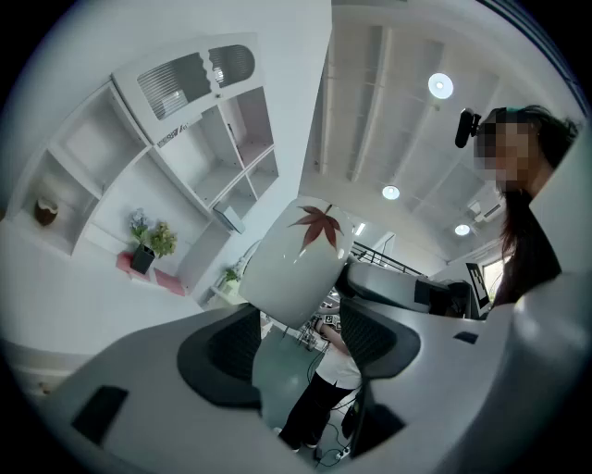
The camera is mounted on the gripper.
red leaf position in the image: (314, 224)
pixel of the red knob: No red knob in this image.
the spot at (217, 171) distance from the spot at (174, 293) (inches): 32
